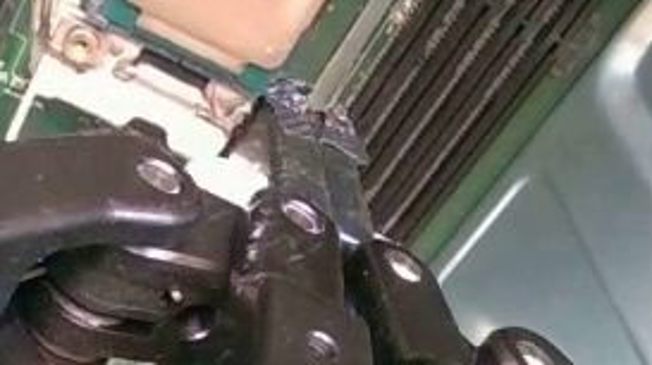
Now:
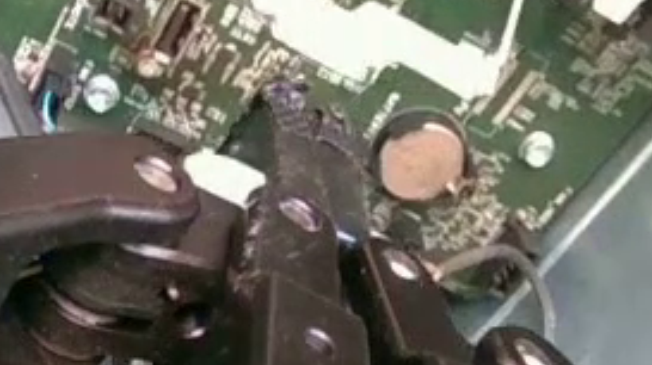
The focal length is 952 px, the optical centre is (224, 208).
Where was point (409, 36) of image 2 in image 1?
hidden
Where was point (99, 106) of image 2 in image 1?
out of view
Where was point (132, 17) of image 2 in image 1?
out of view
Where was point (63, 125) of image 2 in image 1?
out of view
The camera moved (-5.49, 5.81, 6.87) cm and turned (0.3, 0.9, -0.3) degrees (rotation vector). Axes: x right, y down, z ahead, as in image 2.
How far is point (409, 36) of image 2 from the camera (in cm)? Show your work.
Match in image 1: hidden, so can't triangulate
Estimated depth ~ 20.3 cm
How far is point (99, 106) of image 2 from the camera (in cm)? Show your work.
Match in image 1: out of view, so can't triangulate
Estimated depth ~ 21.2 cm
